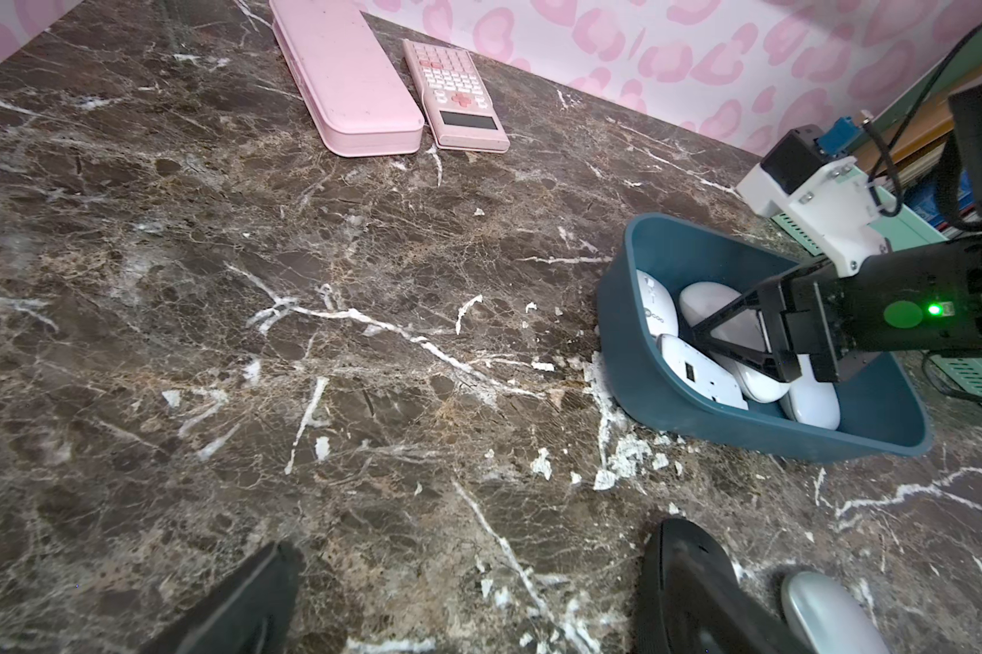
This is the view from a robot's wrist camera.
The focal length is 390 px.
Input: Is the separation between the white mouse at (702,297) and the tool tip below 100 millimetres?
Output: No.
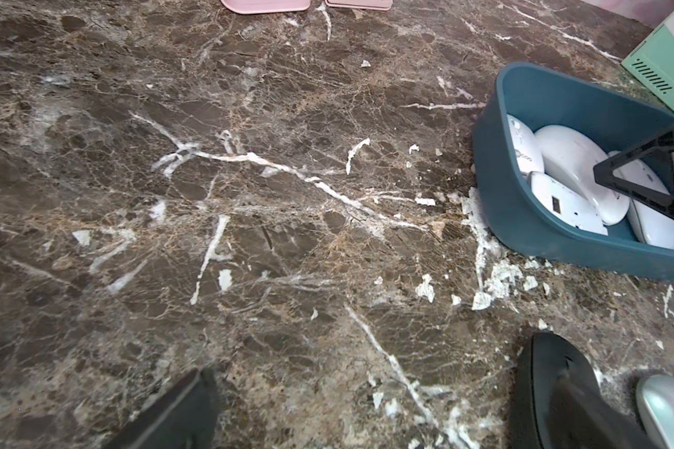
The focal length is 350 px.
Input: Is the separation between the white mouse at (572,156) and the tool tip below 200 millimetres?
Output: No.
